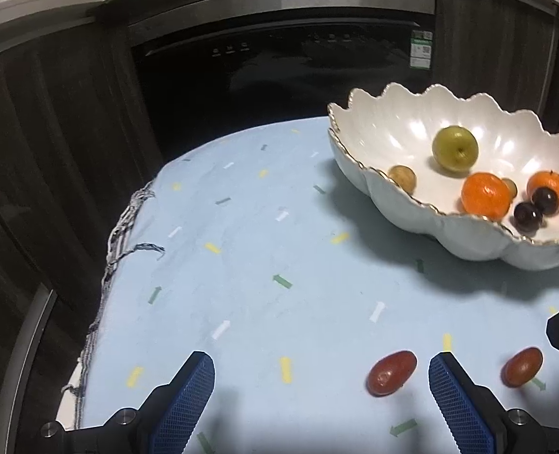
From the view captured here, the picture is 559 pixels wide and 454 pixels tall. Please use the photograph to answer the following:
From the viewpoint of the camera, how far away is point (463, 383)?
7.3 cm

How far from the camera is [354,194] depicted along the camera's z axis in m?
0.268

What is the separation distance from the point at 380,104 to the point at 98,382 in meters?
0.362

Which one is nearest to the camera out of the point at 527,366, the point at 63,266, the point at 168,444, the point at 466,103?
the point at 168,444

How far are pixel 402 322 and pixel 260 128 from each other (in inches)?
13.22

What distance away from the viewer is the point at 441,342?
0.486 ft

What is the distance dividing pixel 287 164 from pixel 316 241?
127 millimetres

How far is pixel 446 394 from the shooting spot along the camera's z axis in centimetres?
7.9

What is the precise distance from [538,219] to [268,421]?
248 millimetres

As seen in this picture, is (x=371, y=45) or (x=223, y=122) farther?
(x=223, y=122)

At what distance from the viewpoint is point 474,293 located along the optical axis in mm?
168

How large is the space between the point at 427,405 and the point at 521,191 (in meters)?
0.247

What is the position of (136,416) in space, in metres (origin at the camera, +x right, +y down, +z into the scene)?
(-0.043, 0.051, 0.067)

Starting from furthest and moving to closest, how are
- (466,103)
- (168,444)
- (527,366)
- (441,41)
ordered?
(441,41) → (466,103) → (527,366) → (168,444)

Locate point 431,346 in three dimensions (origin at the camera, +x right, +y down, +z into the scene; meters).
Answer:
(0.087, 0.067, 0.148)

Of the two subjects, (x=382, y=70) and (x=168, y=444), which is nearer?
(x=168, y=444)

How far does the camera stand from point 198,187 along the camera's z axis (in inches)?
12.25

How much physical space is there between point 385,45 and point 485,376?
22.54 inches

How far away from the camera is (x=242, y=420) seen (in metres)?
0.132

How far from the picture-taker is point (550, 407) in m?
0.095

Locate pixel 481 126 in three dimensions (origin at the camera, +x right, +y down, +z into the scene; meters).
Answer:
(0.239, -0.136, 0.297)

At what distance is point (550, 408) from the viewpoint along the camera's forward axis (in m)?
0.095

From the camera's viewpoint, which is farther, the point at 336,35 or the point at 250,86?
the point at 250,86
